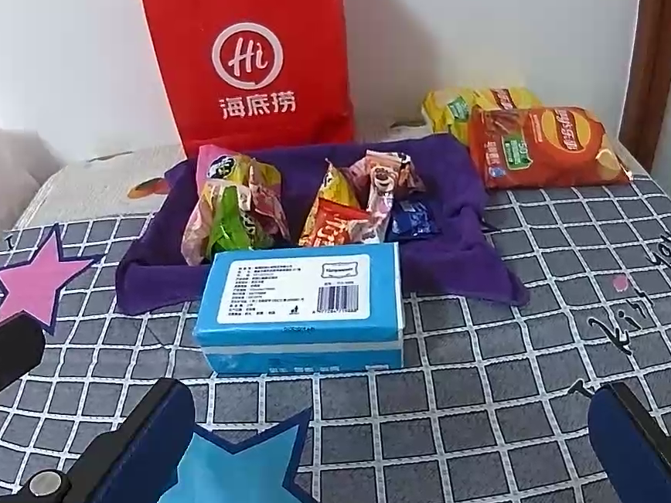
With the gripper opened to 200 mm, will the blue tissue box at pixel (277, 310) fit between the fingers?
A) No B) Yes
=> B) Yes
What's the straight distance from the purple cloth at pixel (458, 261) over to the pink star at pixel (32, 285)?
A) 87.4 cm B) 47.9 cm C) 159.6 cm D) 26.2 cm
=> B) 47.9 cm
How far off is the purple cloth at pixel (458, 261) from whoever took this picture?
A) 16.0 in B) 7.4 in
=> A) 16.0 in
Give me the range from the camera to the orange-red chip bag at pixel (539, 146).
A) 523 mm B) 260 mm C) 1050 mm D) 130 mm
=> A) 523 mm
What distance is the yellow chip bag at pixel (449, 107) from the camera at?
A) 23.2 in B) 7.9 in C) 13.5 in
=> A) 23.2 in
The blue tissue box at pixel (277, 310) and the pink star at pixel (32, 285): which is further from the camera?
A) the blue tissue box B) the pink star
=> B) the pink star
